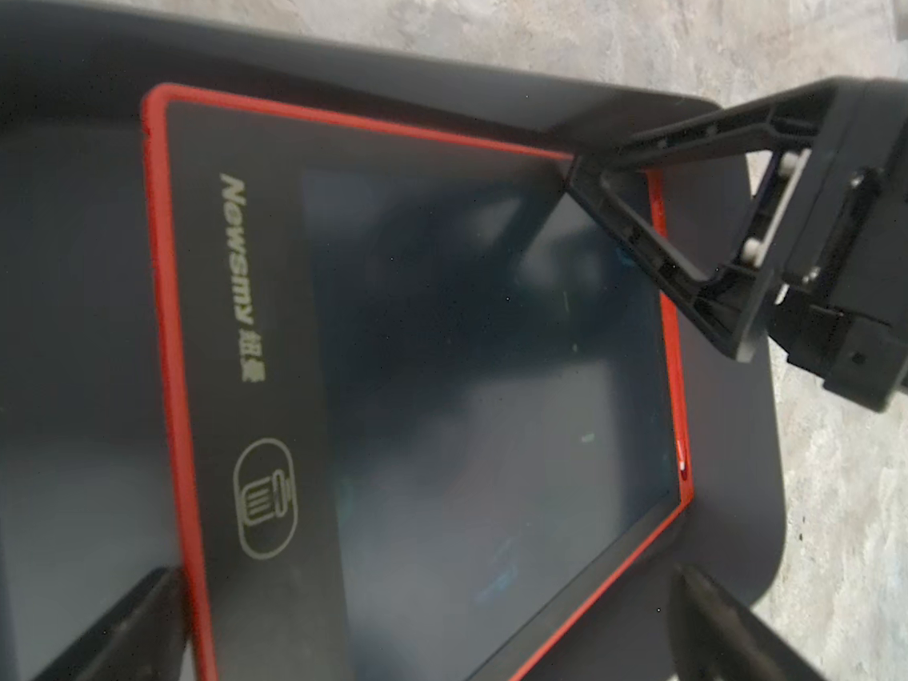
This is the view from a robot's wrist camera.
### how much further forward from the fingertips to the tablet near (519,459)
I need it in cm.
7.8

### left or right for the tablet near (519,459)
right

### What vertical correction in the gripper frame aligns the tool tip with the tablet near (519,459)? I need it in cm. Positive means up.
-4.6

